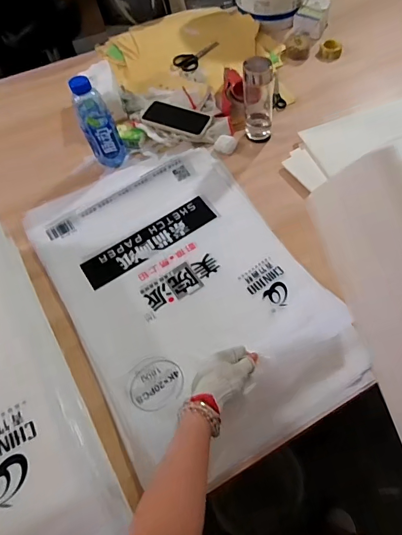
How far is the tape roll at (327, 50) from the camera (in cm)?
113.0
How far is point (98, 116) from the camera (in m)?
0.805
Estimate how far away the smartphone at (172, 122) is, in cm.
94.8
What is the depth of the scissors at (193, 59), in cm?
107.9
